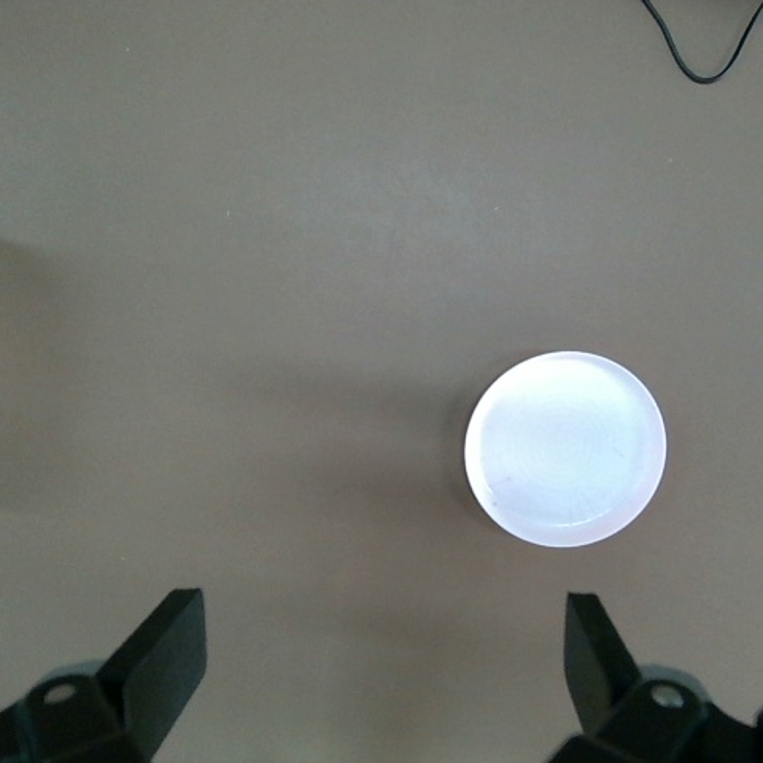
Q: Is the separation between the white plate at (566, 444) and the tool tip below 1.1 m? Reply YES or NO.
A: YES.
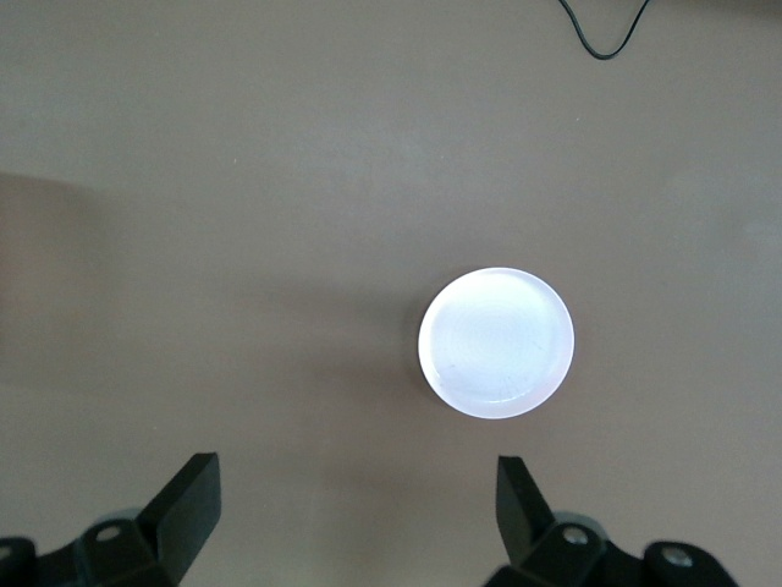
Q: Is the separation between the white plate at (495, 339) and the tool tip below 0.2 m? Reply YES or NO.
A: NO.
